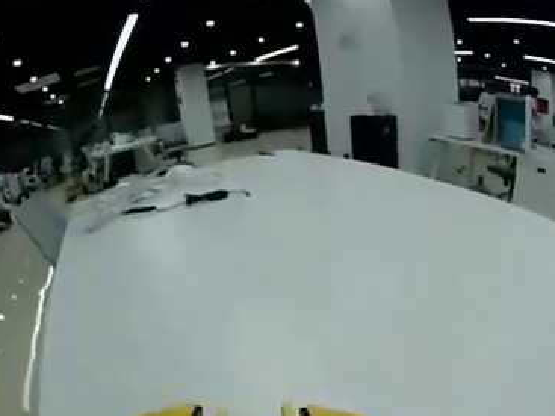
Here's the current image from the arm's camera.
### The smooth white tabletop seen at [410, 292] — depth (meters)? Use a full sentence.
The picture puts the smooth white tabletop seen at [410, 292] at a depth of 0.45 m.

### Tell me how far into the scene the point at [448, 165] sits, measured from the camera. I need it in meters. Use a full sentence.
The range from the camera to the point at [448, 165] is 2.70 m.

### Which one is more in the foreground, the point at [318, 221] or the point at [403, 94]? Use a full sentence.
Between the point at [318, 221] and the point at [403, 94], the one more in the foreground is the point at [318, 221].

